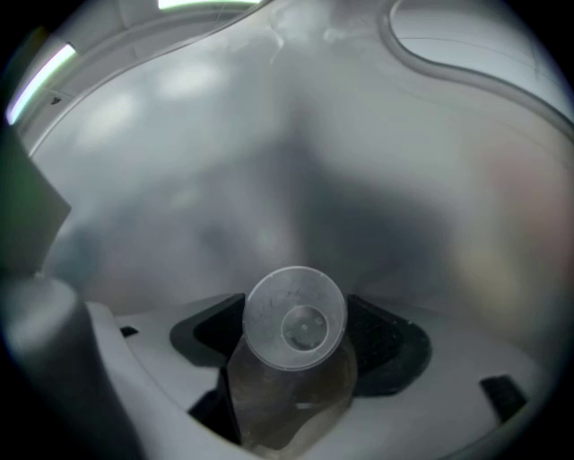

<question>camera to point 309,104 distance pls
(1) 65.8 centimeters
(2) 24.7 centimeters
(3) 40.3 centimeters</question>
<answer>2</answer>
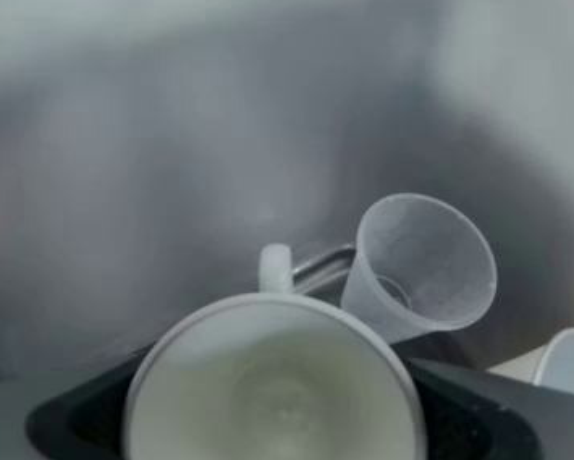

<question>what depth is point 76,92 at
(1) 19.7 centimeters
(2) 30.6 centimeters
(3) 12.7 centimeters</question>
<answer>1</answer>
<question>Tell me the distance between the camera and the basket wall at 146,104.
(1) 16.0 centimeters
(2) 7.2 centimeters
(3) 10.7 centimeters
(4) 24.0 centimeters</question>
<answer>4</answer>
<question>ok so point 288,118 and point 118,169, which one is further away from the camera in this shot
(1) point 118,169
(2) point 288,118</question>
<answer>2</answer>
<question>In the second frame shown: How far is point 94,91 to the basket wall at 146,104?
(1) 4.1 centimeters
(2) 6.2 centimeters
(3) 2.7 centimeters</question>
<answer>2</answer>
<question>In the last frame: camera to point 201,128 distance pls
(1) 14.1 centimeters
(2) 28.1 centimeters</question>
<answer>2</answer>
